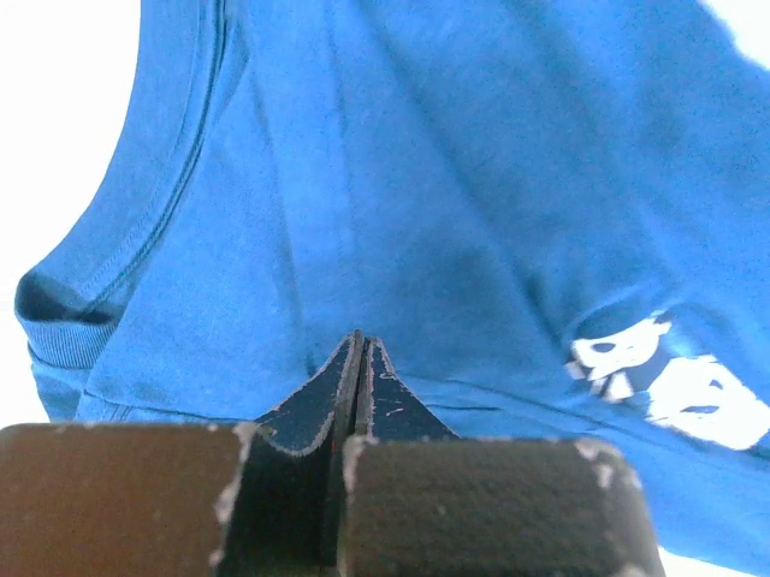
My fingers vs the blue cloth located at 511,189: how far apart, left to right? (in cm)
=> right 5.4
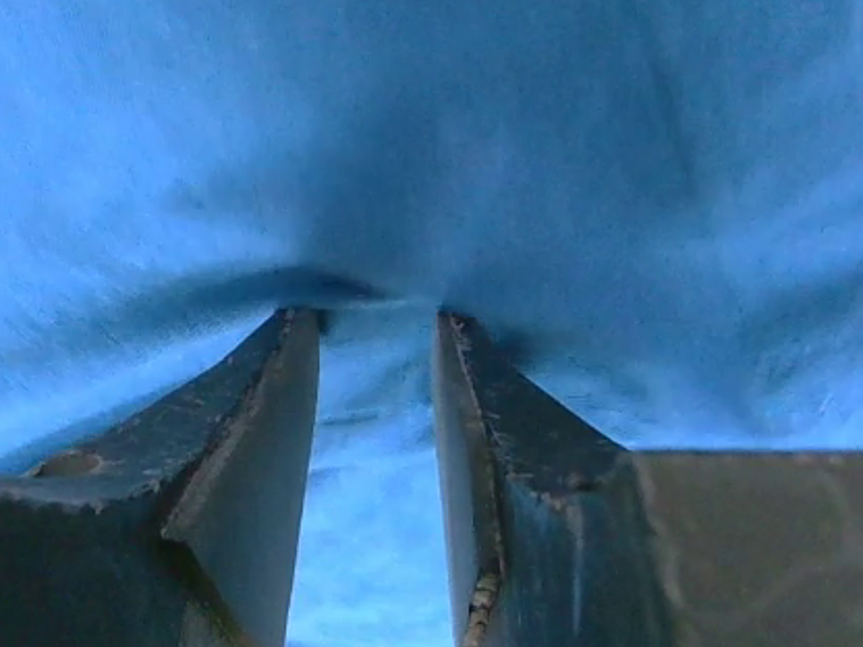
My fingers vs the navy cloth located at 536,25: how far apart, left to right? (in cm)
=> right 2.3
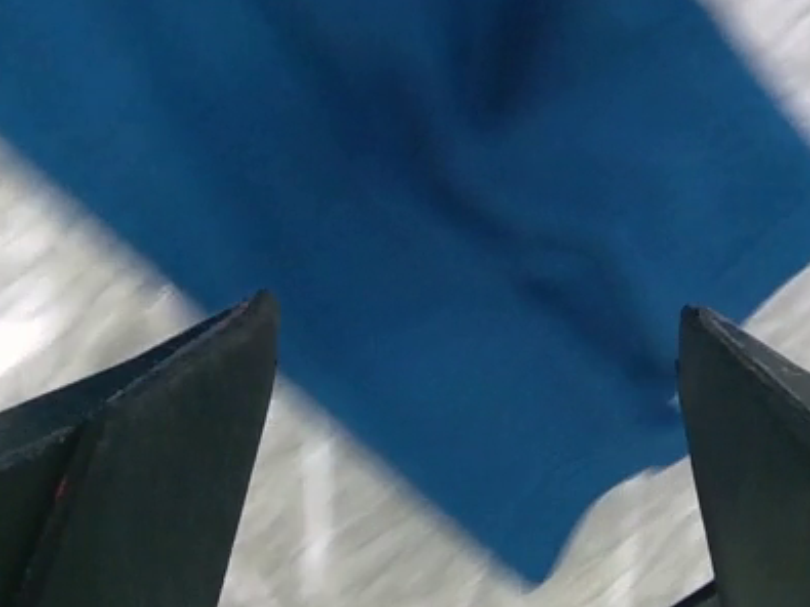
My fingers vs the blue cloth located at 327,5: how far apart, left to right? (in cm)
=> left 4.6
